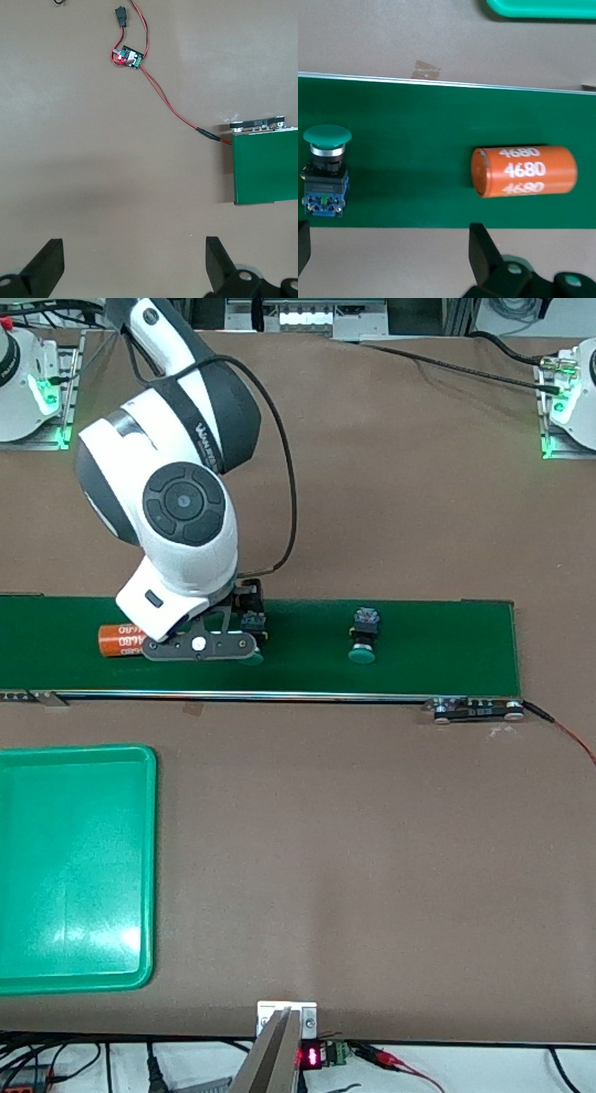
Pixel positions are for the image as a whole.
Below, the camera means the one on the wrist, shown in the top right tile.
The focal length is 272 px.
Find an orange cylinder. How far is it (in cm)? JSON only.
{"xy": [524, 172], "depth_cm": 23.5}
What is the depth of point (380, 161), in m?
0.252
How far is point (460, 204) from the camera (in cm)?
27.4
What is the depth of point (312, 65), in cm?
29.0
